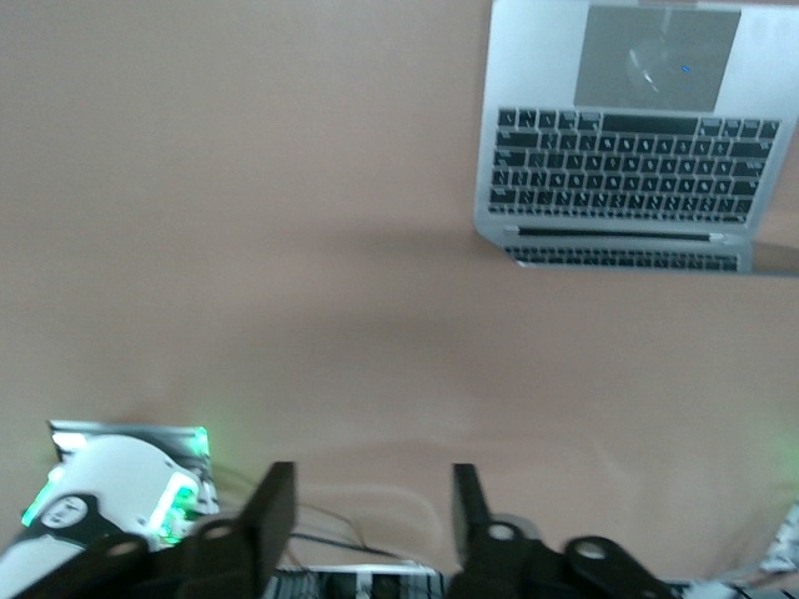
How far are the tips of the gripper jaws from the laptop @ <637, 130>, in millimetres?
around 441 millimeters
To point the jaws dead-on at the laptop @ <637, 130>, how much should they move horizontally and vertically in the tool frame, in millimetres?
234 millimeters right, 203 millimeters up
